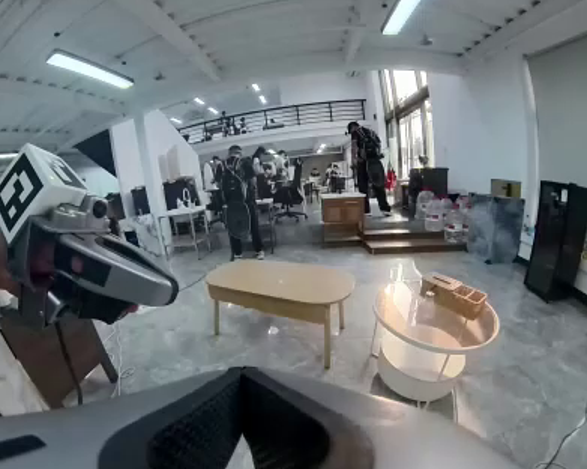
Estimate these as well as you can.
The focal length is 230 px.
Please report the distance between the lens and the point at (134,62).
About 2.261 m.
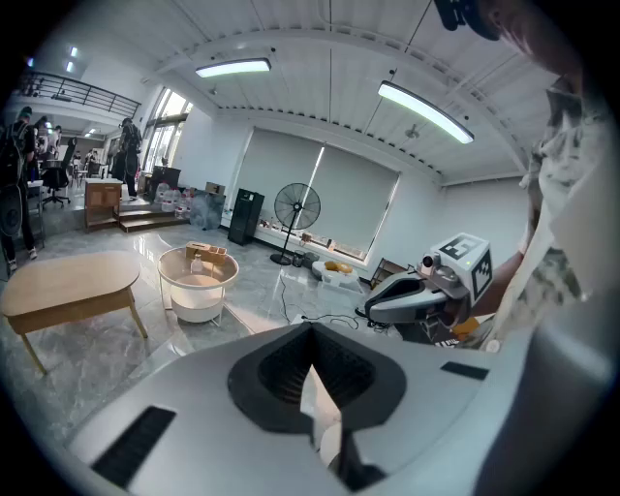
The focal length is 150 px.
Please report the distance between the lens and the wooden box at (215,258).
About 1.074 m.
